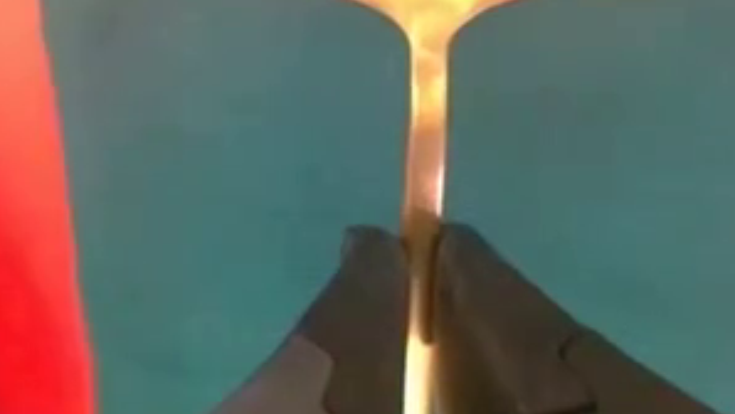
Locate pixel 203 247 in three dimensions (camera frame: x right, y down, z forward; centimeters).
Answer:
(-3.1, 0.7, 15.0)

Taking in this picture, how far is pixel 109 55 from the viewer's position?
138 millimetres

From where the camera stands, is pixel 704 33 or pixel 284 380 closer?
pixel 284 380

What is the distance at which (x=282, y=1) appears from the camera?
0.131 m

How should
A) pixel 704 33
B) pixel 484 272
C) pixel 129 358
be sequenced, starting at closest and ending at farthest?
pixel 484 272 < pixel 704 33 < pixel 129 358

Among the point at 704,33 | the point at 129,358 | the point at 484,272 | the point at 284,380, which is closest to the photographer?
the point at 284,380

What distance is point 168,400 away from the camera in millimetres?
164

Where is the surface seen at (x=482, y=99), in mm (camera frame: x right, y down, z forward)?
(19, -18, 136)

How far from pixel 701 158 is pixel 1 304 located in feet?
0.439

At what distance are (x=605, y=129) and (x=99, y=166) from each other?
0.090 metres

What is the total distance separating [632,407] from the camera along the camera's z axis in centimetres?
6.3

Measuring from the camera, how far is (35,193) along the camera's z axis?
0.491 feet

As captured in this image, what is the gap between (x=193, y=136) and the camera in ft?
0.464

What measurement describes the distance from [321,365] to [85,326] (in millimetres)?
105

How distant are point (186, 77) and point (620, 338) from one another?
0.091 m

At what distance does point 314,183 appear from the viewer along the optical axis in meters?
0.143

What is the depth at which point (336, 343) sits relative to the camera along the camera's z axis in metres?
0.072

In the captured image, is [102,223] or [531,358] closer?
[531,358]

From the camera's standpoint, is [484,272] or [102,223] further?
[102,223]

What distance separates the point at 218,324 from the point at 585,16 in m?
0.088

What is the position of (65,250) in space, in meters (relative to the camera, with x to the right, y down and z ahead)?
(-0.058, 0.008, 0.153)

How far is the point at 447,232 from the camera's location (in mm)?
101
